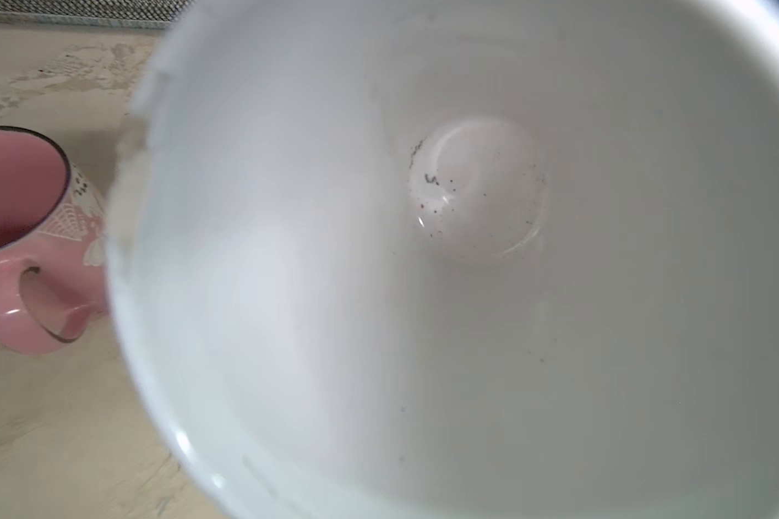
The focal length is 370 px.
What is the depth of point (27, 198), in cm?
26.0
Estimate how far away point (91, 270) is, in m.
0.257
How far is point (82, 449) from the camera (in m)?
0.258
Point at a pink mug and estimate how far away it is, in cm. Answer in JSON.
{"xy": [12, 208], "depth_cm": 26.1}
